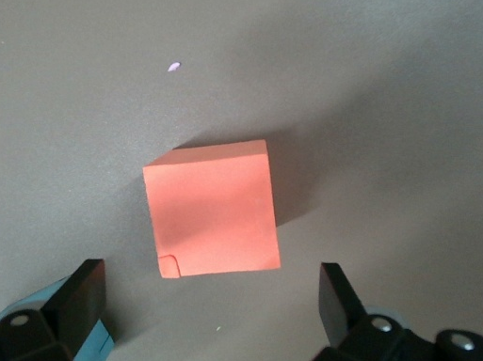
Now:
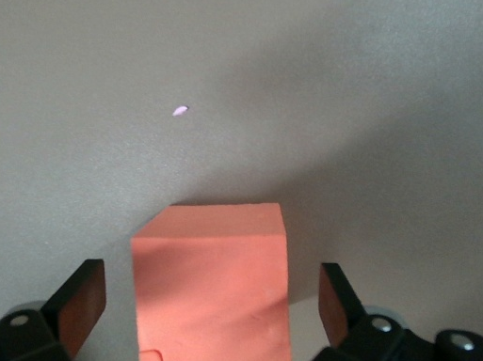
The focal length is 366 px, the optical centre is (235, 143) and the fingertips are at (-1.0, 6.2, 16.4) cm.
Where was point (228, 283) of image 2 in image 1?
[223, 195]
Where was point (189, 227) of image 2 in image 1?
[190, 158]
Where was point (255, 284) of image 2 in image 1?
[245, 194]
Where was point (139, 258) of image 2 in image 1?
[151, 182]
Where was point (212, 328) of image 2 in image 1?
[213, 232]
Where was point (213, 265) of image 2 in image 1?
[210, 183]
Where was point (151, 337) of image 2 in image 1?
[166, 247]
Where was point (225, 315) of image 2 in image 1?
[223, 221]
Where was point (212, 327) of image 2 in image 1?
[213, 232]
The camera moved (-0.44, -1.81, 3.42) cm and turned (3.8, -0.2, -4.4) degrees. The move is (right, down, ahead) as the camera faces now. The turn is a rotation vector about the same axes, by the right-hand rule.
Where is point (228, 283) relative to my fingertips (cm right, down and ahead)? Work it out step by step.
Same point in image 1: (223, 195)
Lens distortion: small
Without the rotation = (223, 195) rotated by (-3.8, 0.2, 4.4) degrees = (219, 219)
Shift in y = 219 - 283 = -64 px
Pixels from centre = 219 - 143 = 76 px
Depth = (focal length × move down - pixels from centre × move ahead) / shift = (366 × (-1.81) - 76 × 3.42) / (-64) = (-662.46 - 259.92) / (-64) = -922.38 / (-64) = 14.4 cm
Right of the camera = (x - centre x) × depth / focal length = (228 - 235) × 14.4 / 366 = -0.3 cm
Down from the camera = (y - centre y) × depth / focal length = (283 - 143) × 14.4 / 366 = 5.5 cm
Offset = (right, down, depth) - fingertips = (-0.3, 5.5, 14.4) - (-1.0, 6.2, 16.4) = (0.7, -0.7, -2.0) cm
Would the fingertips close on that exact spot? yes
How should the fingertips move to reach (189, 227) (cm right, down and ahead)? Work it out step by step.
Same point in image 1: (190, 158)
Lens distortion: small
Without the rotation = (190, 158) rotated by (-3.8, 0.2, 4.4) degrees = (189, 179)
Shift in y = 179 - 227 = -48 px
Pixels from centre = 179 - 143 = 36 px
Depth = (focal length × move down - pixels from centre × move ahead) / shift = (366 × (-1.81) - 36 × 3.42) / (-48) = (-662.46 - 123.12) / (-48) = -785.58 / (-48) = 16.4 cm
Right of the camera = (x - centre x) × depth / focal length = (189 - 235) × 16.4 / 366 = -2.1 cm
Down from the camera = (y - centre y) × depth / focal length = (227 - 143) × 16.4 / 366 = 3.8 cm
Offset = (right, down, depth) - fingertips = (-2.1, 3.8, 16.4) - (-1.0, 6.2, 16.4) = (-1.1, -2.4, 0.0) cm
Would the fingertips close on that exact spot? no
